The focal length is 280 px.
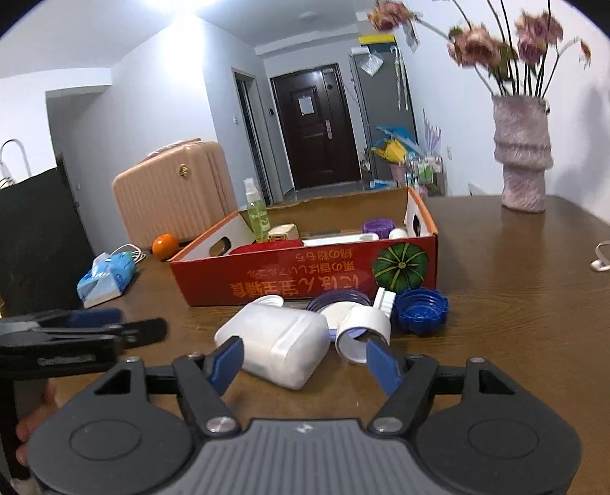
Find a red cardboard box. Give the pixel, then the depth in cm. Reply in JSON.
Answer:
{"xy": [305, 274], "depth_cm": 31.0}

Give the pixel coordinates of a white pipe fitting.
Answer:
[362, 331]

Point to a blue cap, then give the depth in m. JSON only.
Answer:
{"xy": [421, 310], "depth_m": 0.246}

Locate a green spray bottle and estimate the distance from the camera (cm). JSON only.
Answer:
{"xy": [257, 217], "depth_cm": 48.9}

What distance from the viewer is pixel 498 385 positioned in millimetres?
68

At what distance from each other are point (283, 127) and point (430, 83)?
3.315 m

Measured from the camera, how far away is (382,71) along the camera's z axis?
230.7 centimetres

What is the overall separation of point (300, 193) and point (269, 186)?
0.697 m

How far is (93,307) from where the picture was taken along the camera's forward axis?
17.88 inches

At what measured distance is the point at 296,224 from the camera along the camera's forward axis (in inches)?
20.43

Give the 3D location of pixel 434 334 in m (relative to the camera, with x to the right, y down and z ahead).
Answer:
(0.117, 0.055, 0.237)

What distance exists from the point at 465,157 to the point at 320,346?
1.552m

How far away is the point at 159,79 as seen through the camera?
88.63 inches

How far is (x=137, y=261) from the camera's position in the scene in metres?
0.641

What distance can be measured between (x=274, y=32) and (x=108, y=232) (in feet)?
12.558

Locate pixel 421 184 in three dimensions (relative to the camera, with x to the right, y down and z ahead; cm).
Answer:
(84.9, -66.5, 190.9)

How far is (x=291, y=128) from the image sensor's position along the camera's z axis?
4.381m

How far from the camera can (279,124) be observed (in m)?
4.366

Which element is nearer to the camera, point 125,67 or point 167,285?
point 167,285

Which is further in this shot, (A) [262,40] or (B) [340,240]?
(A) [262,40]

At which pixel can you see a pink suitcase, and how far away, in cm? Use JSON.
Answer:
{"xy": [172, 190], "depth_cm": 58.9}

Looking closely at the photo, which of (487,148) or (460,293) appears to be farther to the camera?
(487,148)

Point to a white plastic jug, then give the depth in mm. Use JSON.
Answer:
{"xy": [275, 343], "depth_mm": 215}
